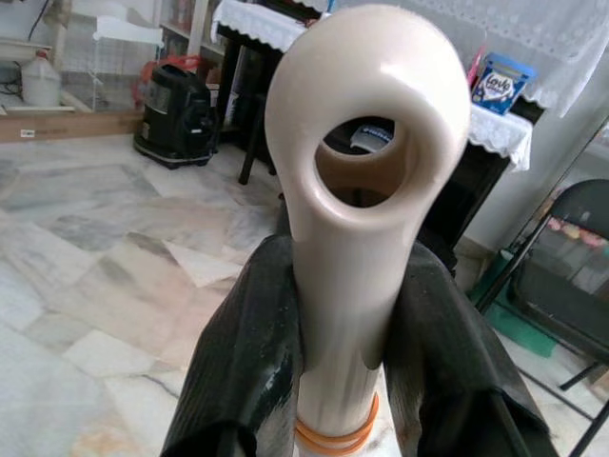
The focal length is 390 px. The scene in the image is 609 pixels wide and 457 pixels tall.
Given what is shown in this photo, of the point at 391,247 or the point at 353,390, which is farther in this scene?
the point at 353,390

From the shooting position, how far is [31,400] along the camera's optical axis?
0.763 metres

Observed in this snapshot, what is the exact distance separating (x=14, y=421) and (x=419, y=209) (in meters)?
0.966

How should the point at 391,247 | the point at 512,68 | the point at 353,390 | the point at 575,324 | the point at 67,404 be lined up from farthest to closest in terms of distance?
the point at 512,68
the point at 575,324
the point at 67,404
the point at 353,390
the point at 391,247

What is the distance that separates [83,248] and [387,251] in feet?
4.039

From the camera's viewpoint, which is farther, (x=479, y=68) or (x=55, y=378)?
(x=479, y=68)

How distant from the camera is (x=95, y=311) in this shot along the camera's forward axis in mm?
943

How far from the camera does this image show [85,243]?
3.658 feet

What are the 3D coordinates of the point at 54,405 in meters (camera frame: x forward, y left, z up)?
(0.767, 0.518, -0.357)

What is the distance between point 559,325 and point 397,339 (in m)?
1.105

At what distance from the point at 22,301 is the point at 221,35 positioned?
1.270 meters

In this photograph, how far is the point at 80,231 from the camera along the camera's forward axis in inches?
44.99

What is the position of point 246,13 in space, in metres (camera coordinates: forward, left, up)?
(1.550, 0.260, 0.875)

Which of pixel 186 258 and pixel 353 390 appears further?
pixel 186 258

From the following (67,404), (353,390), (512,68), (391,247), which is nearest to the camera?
(391,247)

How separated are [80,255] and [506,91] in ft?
4.653

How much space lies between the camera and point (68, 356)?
840 mm

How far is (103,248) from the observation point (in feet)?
3.684

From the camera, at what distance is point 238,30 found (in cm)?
158.5

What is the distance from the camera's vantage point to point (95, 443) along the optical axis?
0.742m

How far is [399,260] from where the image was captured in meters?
0.065

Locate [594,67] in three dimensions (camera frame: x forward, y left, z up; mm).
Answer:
(1280, -948, 540)

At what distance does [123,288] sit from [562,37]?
1.604 m
